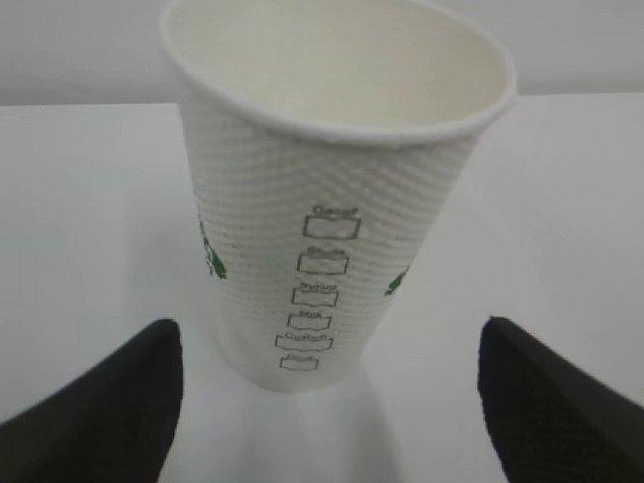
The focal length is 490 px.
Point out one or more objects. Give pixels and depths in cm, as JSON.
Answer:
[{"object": "paper cup", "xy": [332, 201], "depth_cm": 10.3}]

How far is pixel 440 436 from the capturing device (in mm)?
170

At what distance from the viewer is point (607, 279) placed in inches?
9.52

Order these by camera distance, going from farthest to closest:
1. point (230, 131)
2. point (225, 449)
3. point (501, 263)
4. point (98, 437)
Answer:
point (501, 263) > point (225, 449) > point (230, 131) > point (98, 437)

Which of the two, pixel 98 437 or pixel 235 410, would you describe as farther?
pixel 235 410

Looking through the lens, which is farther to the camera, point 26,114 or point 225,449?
point 26,114

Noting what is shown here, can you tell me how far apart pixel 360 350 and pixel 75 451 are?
0.12 meters

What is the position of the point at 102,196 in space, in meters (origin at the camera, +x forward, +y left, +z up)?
(0.240, 0.106, 0.014)

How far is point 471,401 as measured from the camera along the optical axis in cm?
18.2

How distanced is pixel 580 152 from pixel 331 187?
292mm

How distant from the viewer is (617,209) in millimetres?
288

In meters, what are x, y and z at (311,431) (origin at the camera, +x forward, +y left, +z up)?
(0.167, 0.004, -0.069)

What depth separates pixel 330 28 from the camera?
0.517 feet

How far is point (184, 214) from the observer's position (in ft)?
0.78

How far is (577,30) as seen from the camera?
38.4cm

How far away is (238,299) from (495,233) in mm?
163

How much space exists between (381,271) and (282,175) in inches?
1.82

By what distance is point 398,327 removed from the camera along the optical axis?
0.669 ft
